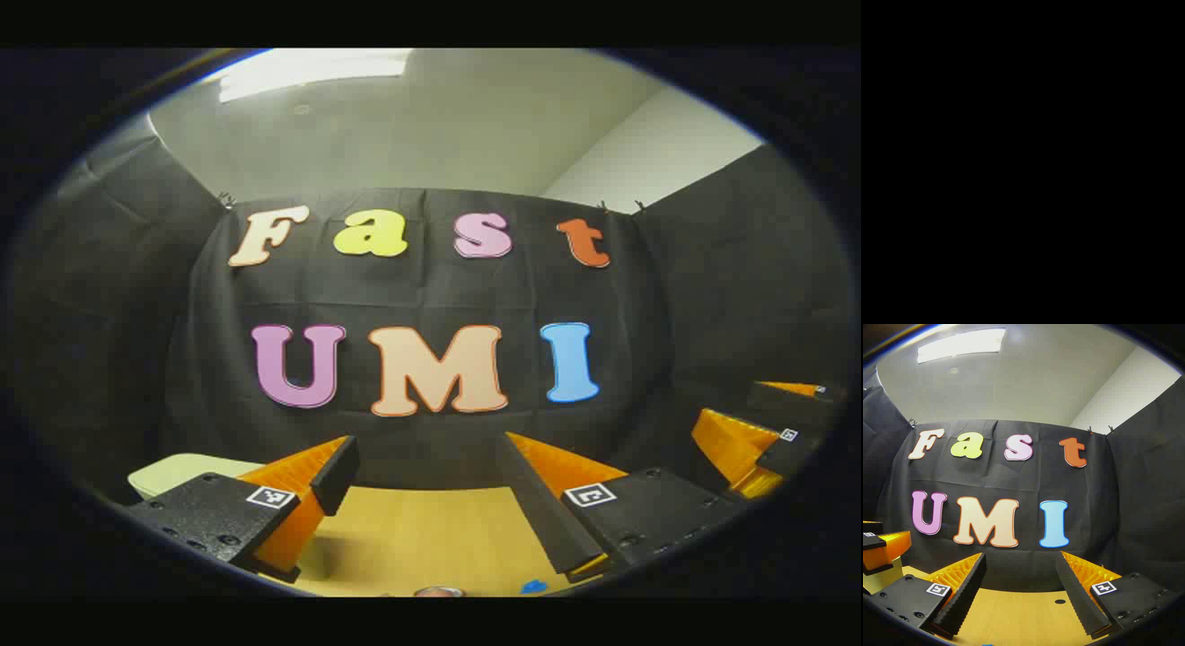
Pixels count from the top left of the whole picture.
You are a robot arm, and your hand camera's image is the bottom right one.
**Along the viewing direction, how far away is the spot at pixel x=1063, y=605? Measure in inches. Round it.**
It's about 19 inches away.

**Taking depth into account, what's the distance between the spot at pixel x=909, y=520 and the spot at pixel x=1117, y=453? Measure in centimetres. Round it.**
Roughly 160 centimetres.

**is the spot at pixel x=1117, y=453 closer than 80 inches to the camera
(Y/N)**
Y

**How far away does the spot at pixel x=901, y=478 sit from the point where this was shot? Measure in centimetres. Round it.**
81 centimetres from the camera.

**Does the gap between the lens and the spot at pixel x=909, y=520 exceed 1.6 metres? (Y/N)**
N

